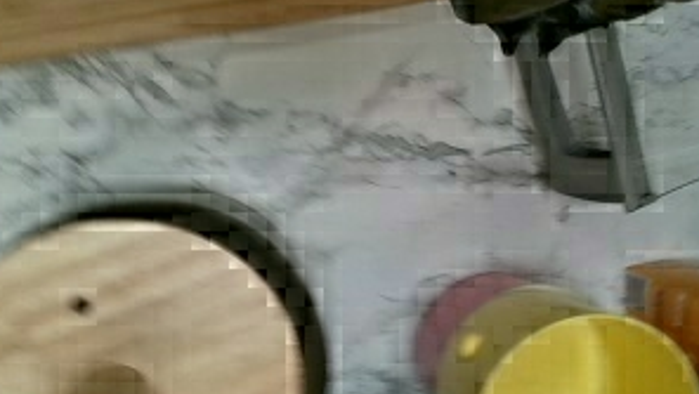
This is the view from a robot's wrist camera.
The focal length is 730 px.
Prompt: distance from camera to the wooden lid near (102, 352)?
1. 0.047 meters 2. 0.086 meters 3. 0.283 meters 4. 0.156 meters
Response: 3.

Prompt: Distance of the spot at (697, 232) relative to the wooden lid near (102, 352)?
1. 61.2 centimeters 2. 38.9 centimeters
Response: 2.

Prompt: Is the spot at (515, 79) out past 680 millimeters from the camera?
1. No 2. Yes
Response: 1.

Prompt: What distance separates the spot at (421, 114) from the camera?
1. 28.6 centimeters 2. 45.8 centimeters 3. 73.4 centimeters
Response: 2.

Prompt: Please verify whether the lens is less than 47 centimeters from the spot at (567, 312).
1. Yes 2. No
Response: 1.

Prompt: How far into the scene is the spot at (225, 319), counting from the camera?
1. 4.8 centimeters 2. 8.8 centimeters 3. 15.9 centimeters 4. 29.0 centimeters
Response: 4.

